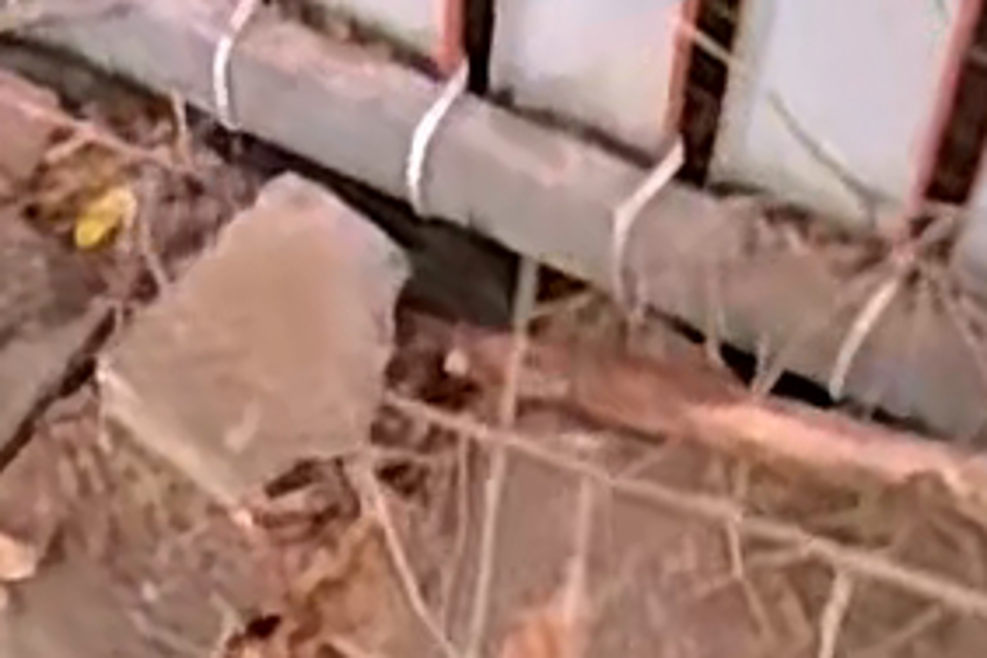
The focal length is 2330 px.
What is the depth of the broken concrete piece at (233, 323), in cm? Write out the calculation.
Edges: (384, 232), (162, 462)
Physical size: about 13.0 cm
Size in the image = sqrt((384 - 162)^2 + (462 - 232)^2) = 320 px
Depth = focal length * physical size / size in the image = 2330 * 13.0 / 320 = 94.7 cm
